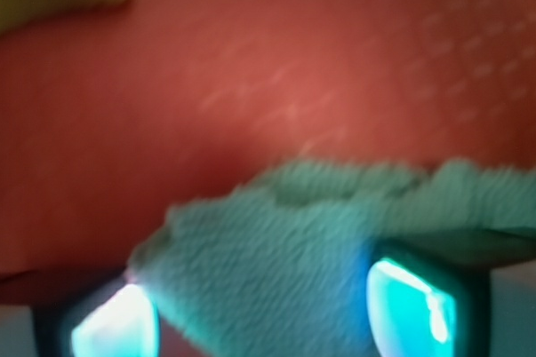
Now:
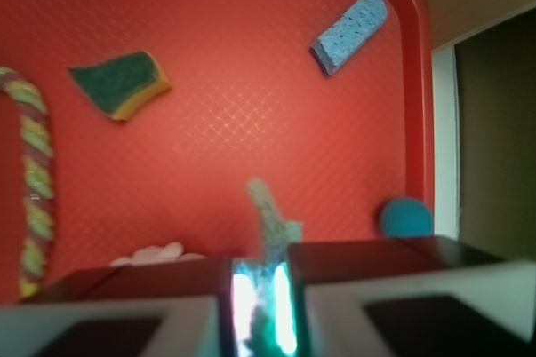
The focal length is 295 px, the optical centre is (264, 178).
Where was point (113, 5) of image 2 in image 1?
out of view
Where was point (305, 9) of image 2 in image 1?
out of view
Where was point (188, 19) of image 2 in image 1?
out of view
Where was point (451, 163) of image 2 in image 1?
out of view
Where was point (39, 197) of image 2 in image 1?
out of view
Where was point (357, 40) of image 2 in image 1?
out of view
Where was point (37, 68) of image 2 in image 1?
out of view
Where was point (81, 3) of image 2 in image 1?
out of view
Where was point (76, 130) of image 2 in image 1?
out of view
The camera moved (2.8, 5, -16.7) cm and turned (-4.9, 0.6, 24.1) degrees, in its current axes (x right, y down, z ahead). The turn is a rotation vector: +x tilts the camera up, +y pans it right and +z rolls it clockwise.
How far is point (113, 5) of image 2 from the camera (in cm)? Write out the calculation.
Match in image 1: out of view, so can't triangulate
Depth by eye ≈ 20.6 cm
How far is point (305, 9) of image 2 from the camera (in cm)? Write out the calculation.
Match in image 1: out of view, so can't triangulate
Depth by eye ≈ 22.4 cm
